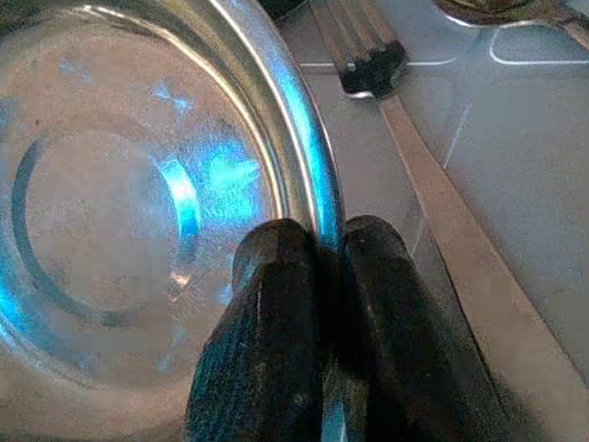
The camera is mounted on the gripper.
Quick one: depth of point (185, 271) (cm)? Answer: 12.6 centimeters
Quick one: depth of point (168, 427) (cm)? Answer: 12.9 centimeters
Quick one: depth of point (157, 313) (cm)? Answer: 13.1 centimeters
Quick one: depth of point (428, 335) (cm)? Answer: 6.3 centimeters
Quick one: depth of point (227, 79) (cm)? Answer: 10.7 centimeters
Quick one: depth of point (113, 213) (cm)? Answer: 13.2 centimeters
